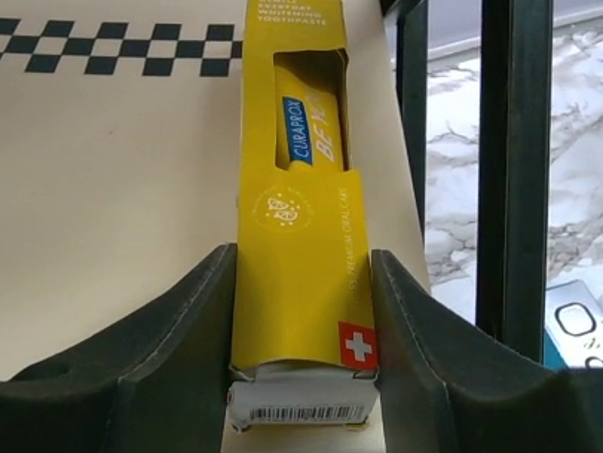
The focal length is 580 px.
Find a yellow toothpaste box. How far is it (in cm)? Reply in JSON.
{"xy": [305, 354], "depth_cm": 11.7}
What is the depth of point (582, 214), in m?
0.504
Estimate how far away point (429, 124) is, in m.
0.564
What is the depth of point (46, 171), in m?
0.206
